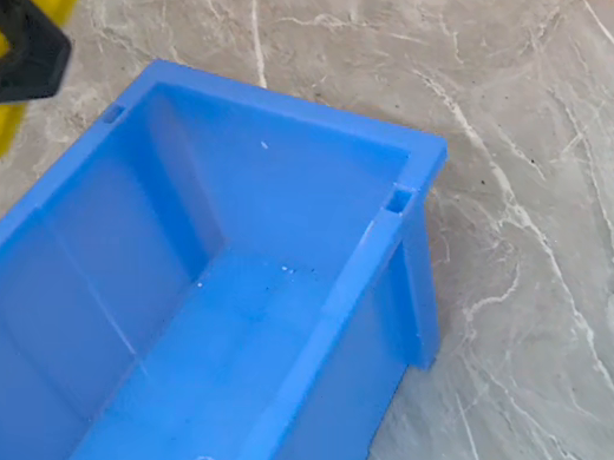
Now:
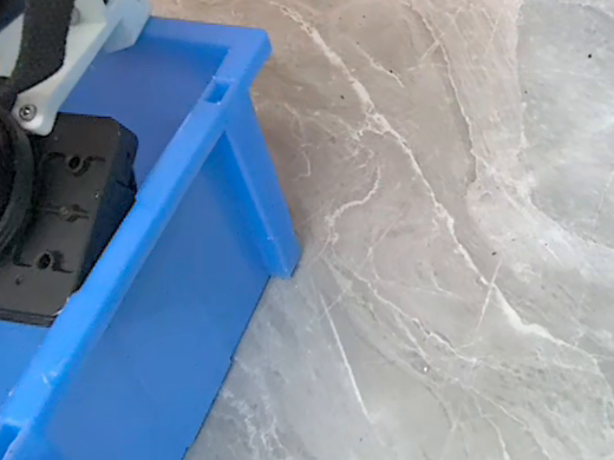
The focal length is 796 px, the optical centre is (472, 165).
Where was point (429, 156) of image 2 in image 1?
[569, 259]
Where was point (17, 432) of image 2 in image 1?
out of view
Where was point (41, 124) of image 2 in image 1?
moved
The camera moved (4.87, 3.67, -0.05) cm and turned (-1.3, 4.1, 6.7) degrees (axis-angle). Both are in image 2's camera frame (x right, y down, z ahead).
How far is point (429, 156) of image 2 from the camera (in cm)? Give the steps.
Match in image 1: (569, 259)
Lens distortion: small
With the camera's turn undone = (569, 259) rotated by (1.3, -4.1, -6.7) degrees = (521, 232)
Parallax in x = 521 − 429 = 92 px
Pixels from centre = 521 − 472 = 49 px
Depth = (focal length × move right − pixels from centre × move ahead) / parallax = (796 × 4.87 − 49 × (-0.05)) / 92 = (3876.52 − (-2.45)) / 92 = 3878.97 / 92 = 42.2 cm
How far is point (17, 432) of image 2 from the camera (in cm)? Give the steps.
Match in image 1: out of view, so can't triangulate
Depth by eye ≈ 22.5 cm
